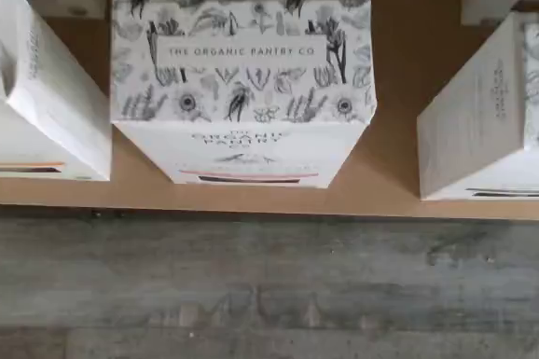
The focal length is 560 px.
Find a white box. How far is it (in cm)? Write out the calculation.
Position in the image: (235, 92)
Edge pixels: (112, 88), (374, 88)
Span in pixels = 374 - 112 = 262 px
Physical span ≈ 11.9 cm
Depth = focal length * physical span / span in pixels = 560 * 11.9 / 262 = 25.4 cm
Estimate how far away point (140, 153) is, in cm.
44.1
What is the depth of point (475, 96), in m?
0.30
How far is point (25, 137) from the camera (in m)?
0.32
